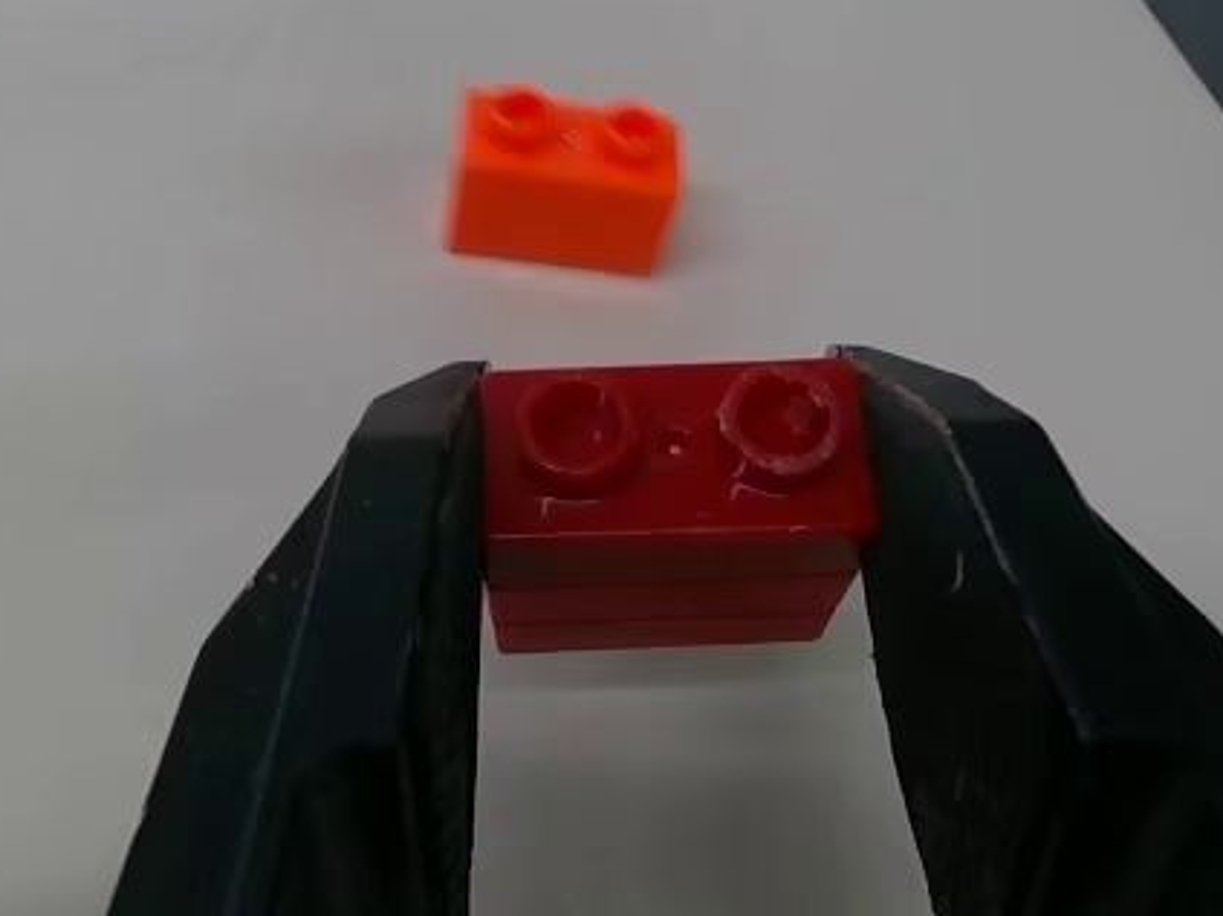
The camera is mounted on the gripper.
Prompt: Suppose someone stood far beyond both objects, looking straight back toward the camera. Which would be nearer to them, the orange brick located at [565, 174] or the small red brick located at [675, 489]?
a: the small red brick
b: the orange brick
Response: b

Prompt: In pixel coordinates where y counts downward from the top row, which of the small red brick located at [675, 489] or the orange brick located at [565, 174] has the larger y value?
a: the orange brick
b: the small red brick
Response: b

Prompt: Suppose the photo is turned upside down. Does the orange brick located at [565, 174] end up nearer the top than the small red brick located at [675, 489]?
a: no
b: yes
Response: a

